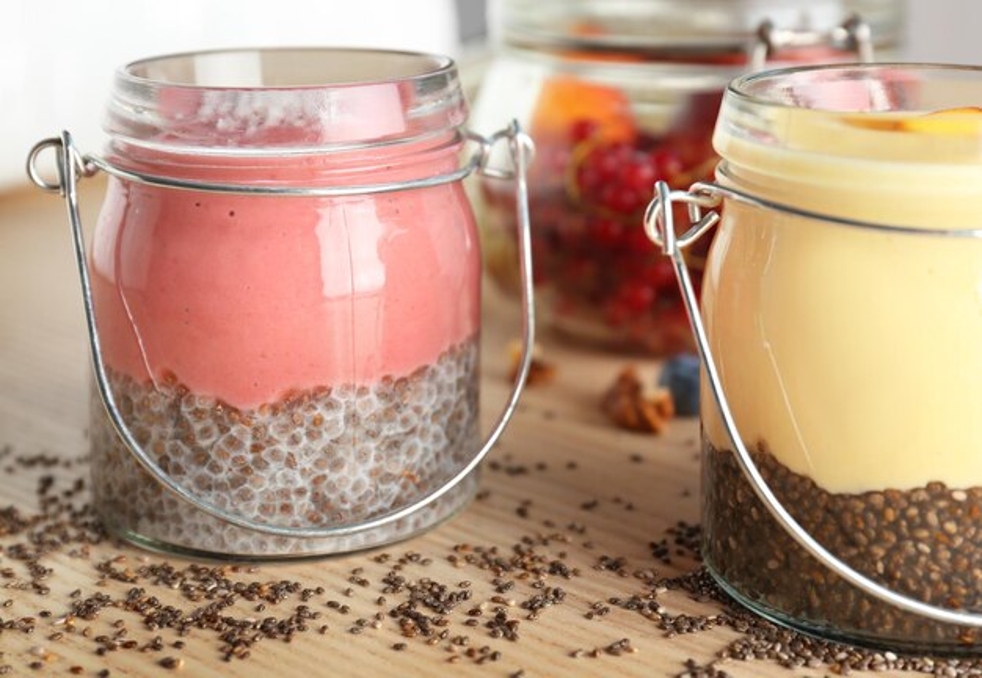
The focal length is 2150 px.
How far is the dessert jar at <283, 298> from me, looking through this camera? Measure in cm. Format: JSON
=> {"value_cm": 40.6}
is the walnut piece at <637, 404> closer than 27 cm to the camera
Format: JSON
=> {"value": false}
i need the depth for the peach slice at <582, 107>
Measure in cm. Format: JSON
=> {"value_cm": 52.1}
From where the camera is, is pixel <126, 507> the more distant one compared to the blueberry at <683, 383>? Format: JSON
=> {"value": false}
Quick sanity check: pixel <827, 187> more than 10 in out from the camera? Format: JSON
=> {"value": true}
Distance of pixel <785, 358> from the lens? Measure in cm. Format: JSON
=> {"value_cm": 38.1}
